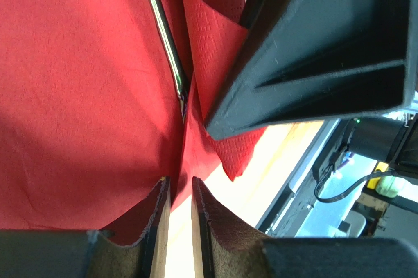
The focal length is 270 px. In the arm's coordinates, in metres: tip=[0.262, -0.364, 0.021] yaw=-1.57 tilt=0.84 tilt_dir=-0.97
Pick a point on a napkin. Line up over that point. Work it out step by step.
Napkin: pixel (64, 110)
Going straight down, the gripper lands at: (174, 179)
Offset right in the picture ≈ -0.054 m
Offset up in the picture ≈ 0.051 m
Picture right, in the arm's axes = (cos(yaw), sin(yaw)) = (cos(-1.57), sin(-1.57)) = (0.001, -1.000)
Picture up, in the arm's axes = (-sin(yaw), cos(yaw)) = (1.000, 0.001)
Move = offset right × picture right + offset up × picture up = -0.054 × (0.001, -1.000) + 0.051 × (1.000, 0.001) = (0.051, 0.054) m
New position = tip + move = (0.262, -0.364) + (0.051, 0.054) = (0.313, -0.310) m
Distance to move = √(0.051² + 0.054²) = 0.074 m
Lined up to begin with (within 0.02 m)? 0.074 ≥ 0.02, so no
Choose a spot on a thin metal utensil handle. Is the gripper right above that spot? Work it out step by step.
Thin metal utensil handle: pixel (170, 52)
Going straight down, the gripper lands at: (174, 179)
Offset right in the picture ≈ -0.002 m
Offset up in the picture ≈ 0.069 m
Picture right, in the arm's axes = (cos(yaw), sin(yaw)) = (cos(-1.57), sin(-1.57)) = (0.001, -1.000)
Picture up, in the arm's axes = (-sin(yaw), cos(yaw)) = (1.000, 0.001)
Move = offset right × picture right + offset up × picture up = -0.002 × (0.001, -1.000) + 0.069 × (1.000, 0.001) = (0.069, 0.002) m
New position = tip + move = (0.262, -0.364) + (0.069, 0.002) = (0.331, -0.362) m
Distance to move = √(0.069² + 0.002²) = 0.069 m
Lined up (within 0.02 m)? 0.069 ≥ 0.02, so no
